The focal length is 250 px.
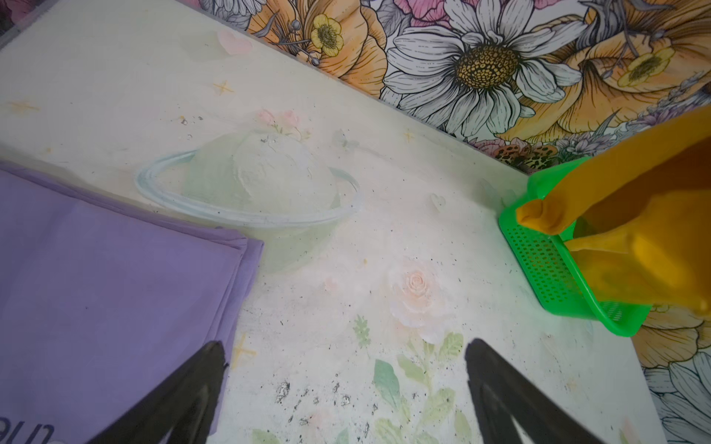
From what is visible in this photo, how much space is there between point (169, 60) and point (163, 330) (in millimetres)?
330

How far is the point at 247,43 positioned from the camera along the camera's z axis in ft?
1.343

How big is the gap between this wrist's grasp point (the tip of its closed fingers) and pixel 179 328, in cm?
17.6

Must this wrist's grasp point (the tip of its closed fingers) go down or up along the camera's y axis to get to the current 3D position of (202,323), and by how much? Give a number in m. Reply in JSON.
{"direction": "down", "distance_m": 0.035}

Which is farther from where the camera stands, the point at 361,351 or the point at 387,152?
the point at 387,152

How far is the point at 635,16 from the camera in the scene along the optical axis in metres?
0.368

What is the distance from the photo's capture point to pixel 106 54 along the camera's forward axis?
308 mm

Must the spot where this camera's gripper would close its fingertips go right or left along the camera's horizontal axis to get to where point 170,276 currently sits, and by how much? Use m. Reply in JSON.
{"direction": "left", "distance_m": 0.149}

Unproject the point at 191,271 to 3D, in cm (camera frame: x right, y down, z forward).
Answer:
(-13.5, 4.7, 21.8)

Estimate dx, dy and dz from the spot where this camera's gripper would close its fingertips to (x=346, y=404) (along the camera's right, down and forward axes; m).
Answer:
(0.000, 0.143, 0.177)

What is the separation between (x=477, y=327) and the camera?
382 mm

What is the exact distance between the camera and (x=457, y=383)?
0.333 m

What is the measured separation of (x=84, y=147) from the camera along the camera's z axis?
0.262 meters

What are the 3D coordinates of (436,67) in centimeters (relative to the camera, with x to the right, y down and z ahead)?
(16.6, -25.2, 46.1)

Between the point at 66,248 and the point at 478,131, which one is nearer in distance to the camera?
the point at 66,248

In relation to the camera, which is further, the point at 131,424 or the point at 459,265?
the point at 459,265

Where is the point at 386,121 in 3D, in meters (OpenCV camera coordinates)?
(0.076, -0.165, 0.478)

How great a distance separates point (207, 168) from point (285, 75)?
20.9 cm

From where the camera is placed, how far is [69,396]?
0.561ft

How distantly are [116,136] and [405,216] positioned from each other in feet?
1.261

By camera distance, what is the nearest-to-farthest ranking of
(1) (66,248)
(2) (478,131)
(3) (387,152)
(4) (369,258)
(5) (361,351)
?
(1) (66,248) → (5) (361,351) → (4) (369,258) → (3) (387,152) → (2) (478,131)

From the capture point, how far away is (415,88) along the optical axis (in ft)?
1.641

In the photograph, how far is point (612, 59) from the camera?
1.365ft

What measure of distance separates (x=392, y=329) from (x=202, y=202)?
0.276 metres

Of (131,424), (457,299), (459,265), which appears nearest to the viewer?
(131,424)

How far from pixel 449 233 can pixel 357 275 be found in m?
0.197

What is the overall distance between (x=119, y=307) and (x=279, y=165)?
21.8 cm
